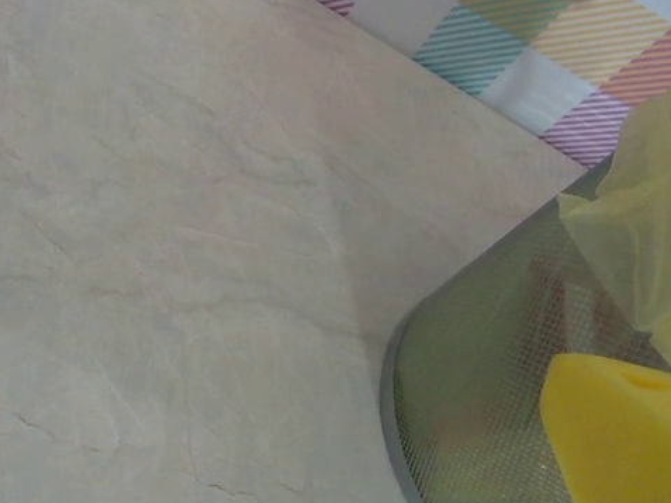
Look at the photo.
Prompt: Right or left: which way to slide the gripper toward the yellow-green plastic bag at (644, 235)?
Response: Right, I think.

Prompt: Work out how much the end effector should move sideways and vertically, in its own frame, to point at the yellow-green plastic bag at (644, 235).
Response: Move 13.6 centimeters to the right and 3.2 centimeters down.

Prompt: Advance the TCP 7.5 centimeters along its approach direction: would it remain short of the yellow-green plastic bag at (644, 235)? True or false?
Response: True

